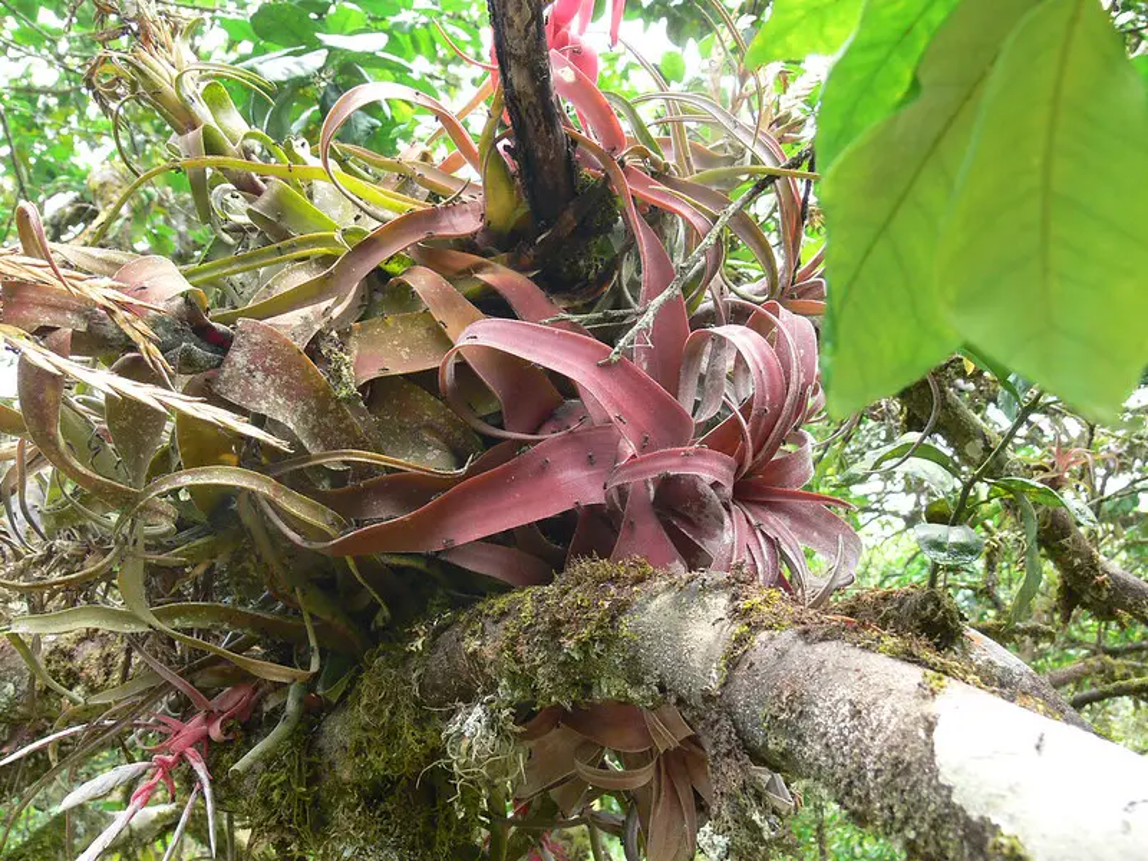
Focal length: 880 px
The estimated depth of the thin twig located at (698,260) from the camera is 570 mm.
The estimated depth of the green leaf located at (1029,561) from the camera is 884 mm.
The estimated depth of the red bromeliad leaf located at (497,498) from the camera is 661 mm.
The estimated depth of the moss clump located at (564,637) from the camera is 575 mm.
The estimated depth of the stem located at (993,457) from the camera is 795 mm.
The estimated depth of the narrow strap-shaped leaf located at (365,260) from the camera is 758 mm.
